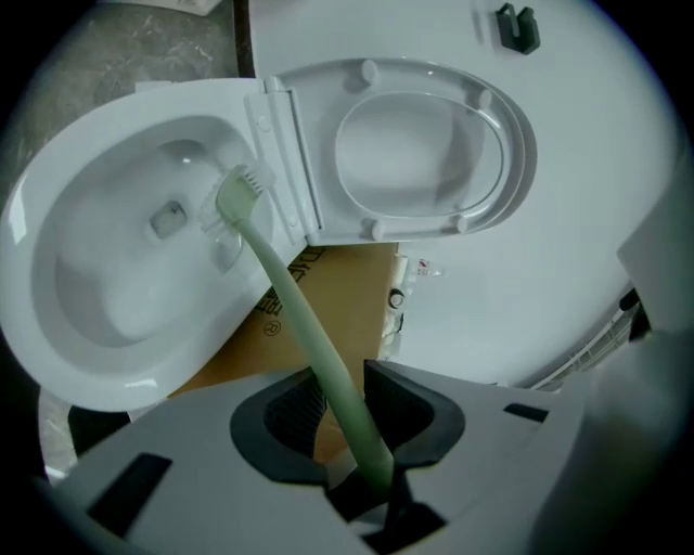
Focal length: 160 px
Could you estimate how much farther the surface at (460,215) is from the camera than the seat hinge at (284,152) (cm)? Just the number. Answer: 5.2
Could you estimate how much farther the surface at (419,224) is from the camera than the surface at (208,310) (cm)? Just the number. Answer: 14.9
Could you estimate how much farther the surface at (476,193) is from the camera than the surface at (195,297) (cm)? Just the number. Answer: 13.1
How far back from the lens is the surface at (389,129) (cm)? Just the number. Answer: 26.6
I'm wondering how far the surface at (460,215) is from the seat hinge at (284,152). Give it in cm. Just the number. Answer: 39.7
